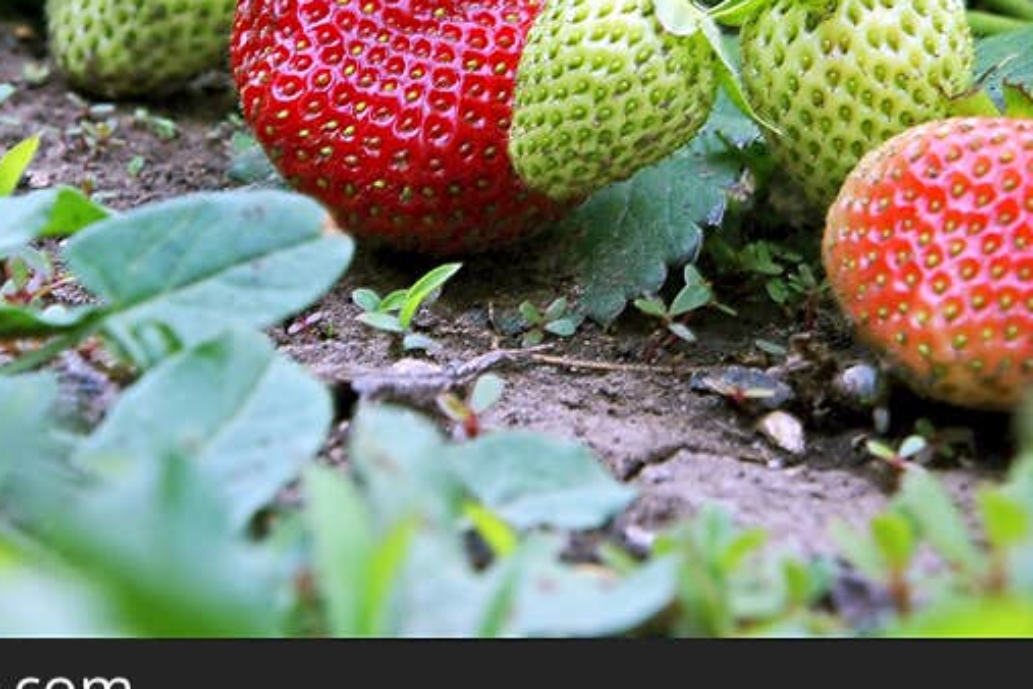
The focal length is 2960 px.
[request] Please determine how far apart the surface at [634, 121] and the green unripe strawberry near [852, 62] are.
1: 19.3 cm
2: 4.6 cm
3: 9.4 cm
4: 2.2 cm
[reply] 4
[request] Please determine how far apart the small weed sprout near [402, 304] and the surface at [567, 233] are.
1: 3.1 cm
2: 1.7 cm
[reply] 1
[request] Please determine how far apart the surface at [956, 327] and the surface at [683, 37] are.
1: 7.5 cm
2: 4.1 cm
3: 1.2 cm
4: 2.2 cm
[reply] 2
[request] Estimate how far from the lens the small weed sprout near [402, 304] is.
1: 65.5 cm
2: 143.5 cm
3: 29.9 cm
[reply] 3
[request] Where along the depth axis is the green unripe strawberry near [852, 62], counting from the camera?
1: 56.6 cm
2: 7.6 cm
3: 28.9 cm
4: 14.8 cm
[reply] 3
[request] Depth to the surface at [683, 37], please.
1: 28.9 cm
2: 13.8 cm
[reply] 1
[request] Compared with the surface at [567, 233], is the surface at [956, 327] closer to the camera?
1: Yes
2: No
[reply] 1
